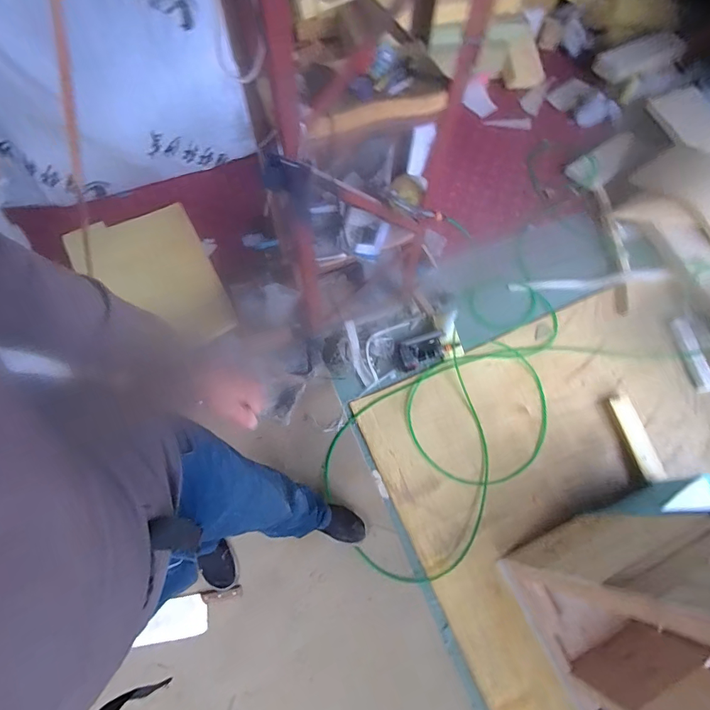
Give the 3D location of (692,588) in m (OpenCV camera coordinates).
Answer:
(0.541, 0.374, 0.631)

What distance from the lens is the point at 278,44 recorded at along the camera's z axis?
25.33 inches

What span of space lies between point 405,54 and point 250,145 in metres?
1.282

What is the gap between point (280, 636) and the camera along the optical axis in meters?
1.228

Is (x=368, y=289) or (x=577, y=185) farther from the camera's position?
(x=577, y=185)

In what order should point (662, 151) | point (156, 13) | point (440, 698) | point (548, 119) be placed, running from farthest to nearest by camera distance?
point (548, 119)
point (662, 151)
point (156, 13)
point (440, 698)

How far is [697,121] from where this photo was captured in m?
1.701

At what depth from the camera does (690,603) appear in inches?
23.63

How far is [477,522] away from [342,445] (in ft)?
1.677

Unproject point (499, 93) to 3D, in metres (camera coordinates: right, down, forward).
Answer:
(0.796, -1.441, 2.177)

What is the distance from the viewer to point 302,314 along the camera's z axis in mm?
1549

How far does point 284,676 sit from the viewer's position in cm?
114.7

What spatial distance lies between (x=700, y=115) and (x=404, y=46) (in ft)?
5.466

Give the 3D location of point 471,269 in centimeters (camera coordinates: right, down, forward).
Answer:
(50.5, -37.2, 171.0)

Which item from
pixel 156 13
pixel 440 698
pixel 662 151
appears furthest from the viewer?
pixel 662 151

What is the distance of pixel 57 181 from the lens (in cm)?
167.1

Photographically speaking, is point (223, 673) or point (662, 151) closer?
point (223, 673)

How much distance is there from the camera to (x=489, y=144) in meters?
2.056

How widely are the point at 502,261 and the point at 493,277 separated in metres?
0.095

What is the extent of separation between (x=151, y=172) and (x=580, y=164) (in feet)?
6.637

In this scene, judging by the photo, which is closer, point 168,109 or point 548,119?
point 168,109

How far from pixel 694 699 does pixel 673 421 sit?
887mm

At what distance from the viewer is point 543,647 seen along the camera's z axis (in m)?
1.152
